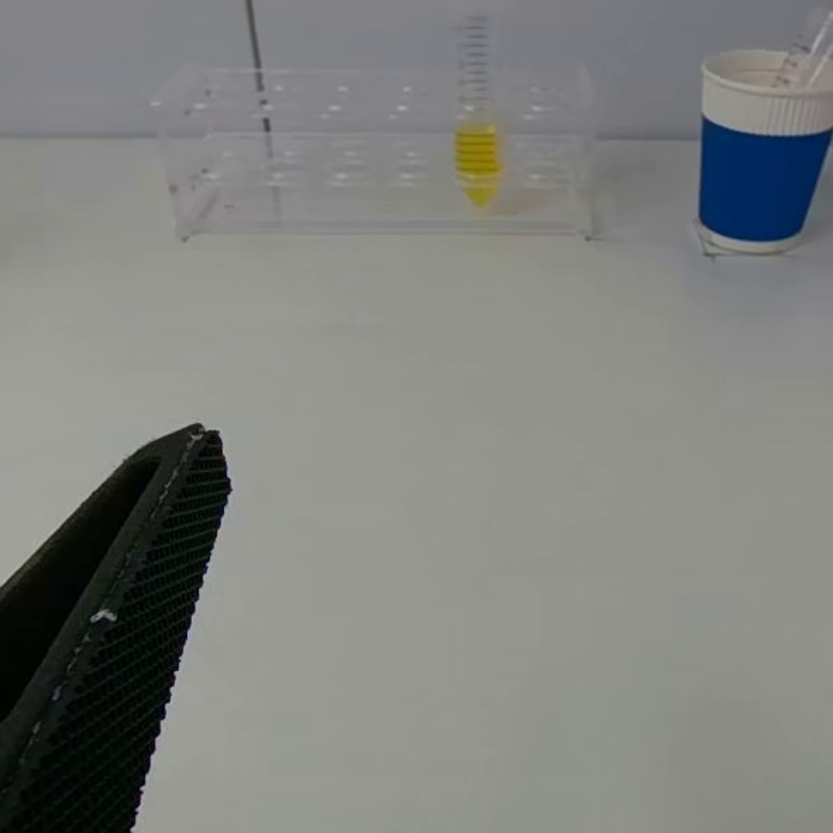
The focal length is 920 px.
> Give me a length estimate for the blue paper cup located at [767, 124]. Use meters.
0.109 m
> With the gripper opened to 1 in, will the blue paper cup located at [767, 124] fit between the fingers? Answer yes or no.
no
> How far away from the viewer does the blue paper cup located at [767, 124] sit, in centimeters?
45.7 cm
